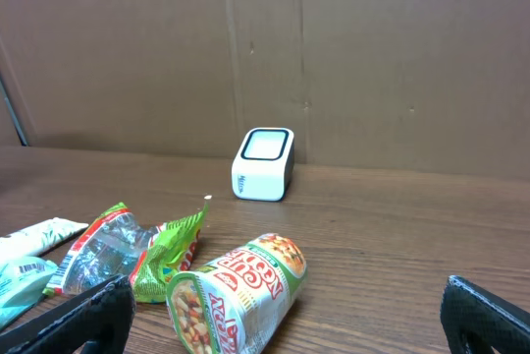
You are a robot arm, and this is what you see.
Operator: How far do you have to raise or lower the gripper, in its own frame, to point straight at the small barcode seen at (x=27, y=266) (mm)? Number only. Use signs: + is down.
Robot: 163
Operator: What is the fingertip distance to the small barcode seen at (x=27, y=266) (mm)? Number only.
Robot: 383
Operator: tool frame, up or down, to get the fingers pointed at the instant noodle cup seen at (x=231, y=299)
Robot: down
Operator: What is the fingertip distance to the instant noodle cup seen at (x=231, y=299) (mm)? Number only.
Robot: 152
